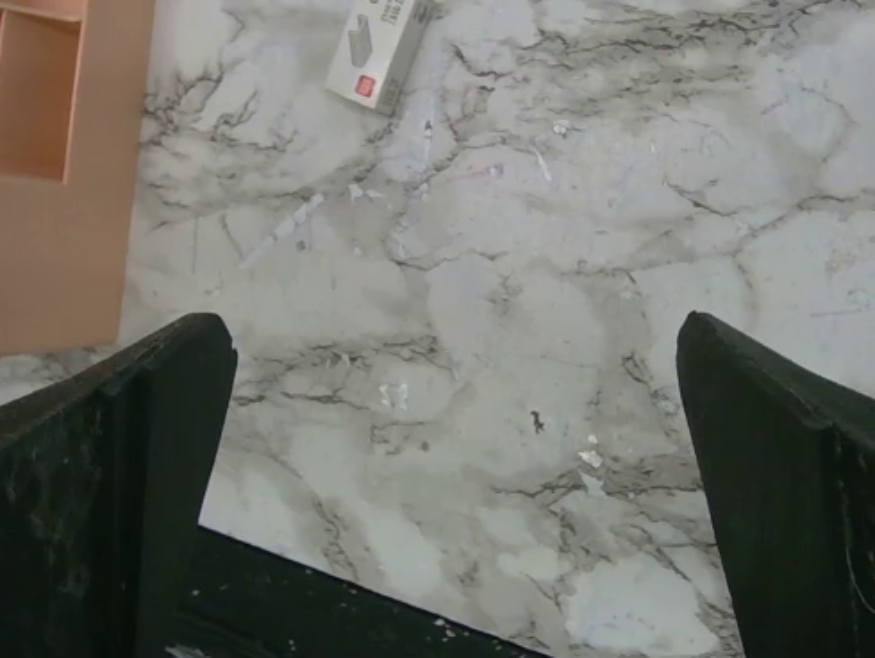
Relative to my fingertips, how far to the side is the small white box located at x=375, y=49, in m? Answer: Left 0.039 m.
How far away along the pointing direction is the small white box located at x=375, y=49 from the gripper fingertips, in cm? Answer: 19.7 cm.
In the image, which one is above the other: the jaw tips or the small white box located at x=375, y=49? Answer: The small white box located at x=375, y=49.
